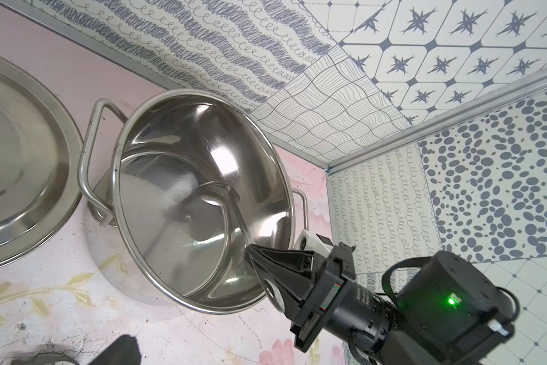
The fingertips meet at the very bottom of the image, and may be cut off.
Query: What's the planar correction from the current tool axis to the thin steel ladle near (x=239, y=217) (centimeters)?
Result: 4.2 left / 15.9 down
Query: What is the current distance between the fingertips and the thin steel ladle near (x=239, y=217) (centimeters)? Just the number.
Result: 40.1
